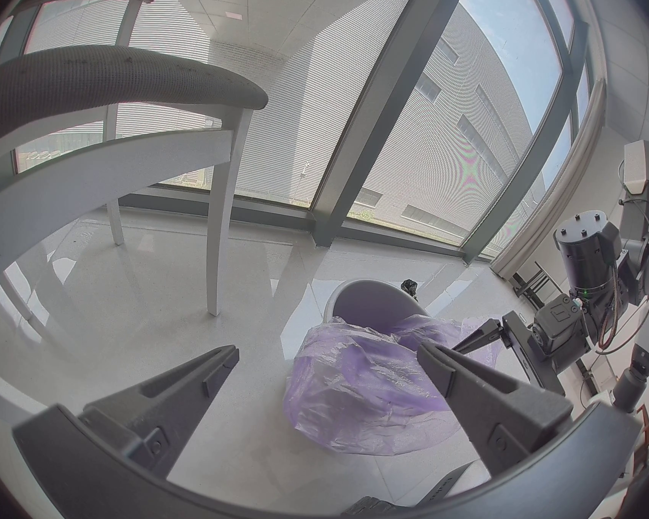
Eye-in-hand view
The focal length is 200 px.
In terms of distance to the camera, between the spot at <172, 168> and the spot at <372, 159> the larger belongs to the spot at <372, 159>.
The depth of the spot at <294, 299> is fifty-four centimetres.
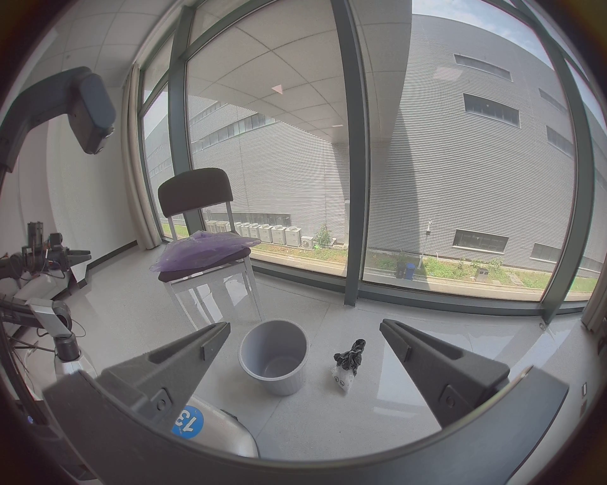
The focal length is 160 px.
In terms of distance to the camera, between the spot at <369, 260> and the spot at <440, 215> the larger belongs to the spot at <369, 260>.
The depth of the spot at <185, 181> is seventy centimetres.
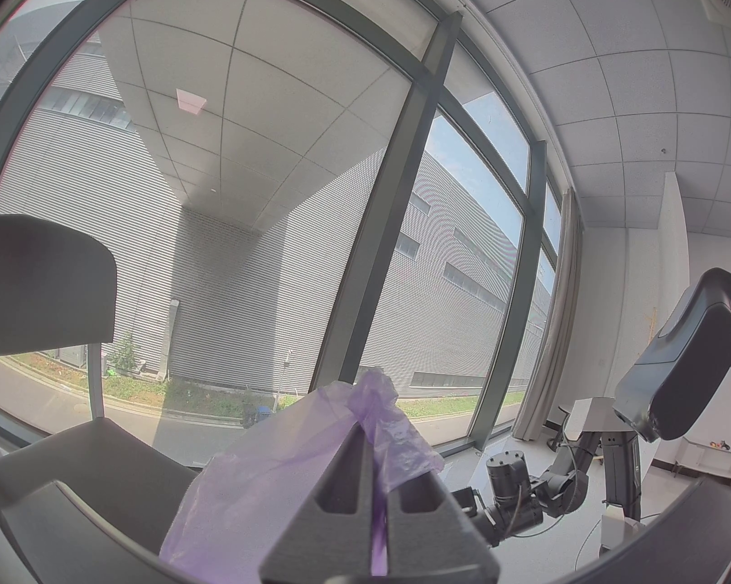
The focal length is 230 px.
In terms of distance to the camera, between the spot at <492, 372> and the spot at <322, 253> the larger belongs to the spot at <492, 372>.
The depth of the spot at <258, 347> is seventy-five centimetres.
